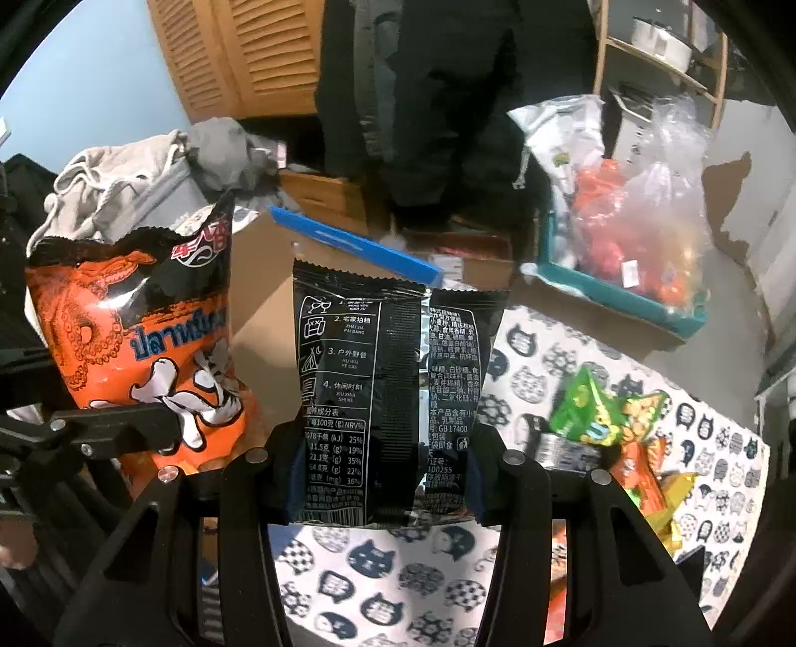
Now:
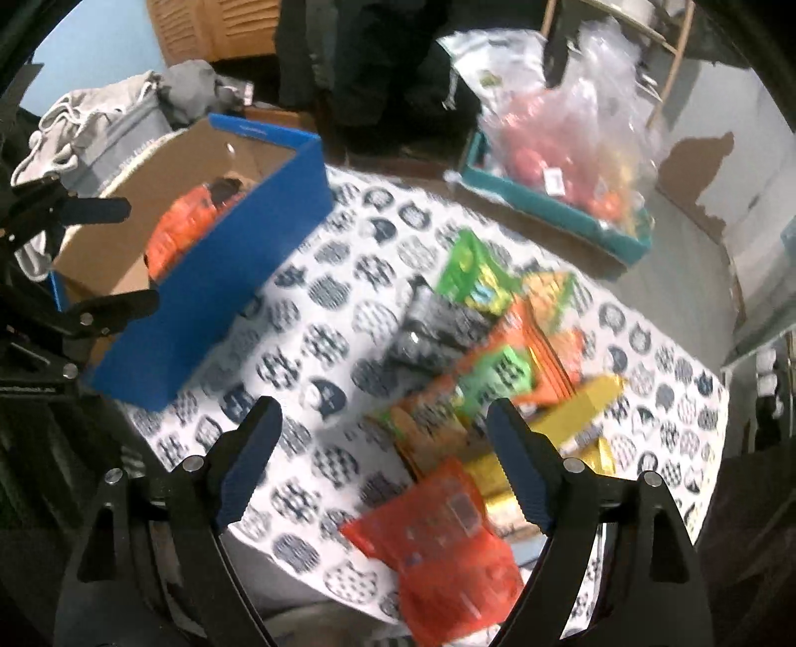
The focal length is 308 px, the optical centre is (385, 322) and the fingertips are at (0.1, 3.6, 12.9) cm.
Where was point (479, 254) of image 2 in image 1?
[594, 391]
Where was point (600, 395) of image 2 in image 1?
[678, 494]
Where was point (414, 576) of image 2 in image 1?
out of view
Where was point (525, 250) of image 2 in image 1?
[619, 365]
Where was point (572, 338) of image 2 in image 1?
[657, 446]
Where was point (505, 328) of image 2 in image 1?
[624, 472]
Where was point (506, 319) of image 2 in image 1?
[624, 463]
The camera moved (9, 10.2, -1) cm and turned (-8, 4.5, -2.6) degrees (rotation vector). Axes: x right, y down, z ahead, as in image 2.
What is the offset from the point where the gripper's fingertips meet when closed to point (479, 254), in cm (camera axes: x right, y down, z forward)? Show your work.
In image 1: (594, 391)
Lens distortion: too large to triangulate
Depth ≈ 26.8 cm
Right of the camera ≈ 8.6 cm
Down from the camera ≈ -6.2 cm
From the fingertips = (right, down, depth) − fingertips = (8.6, -6.2, 26.8) − (0.1, 3.6, 12.9) = (8.5, -9.8, 13.9) cm
Between the fingers? no
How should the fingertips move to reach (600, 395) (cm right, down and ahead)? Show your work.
In image 1: (678, 494)
Lens distortion: too large to triangulate
Depth ≈ 22.8 cm
Right of the camera ≈ 20.0 cm
Down from the camera ≈ 6.8 cm
From the fingertips = (right, down, depth) − fingertips = (20.0, 6.8, 22.8) − (0.1, 3.6, 12.9) = (19.9, 3.2, 9.9) cm
Between the fingers? no
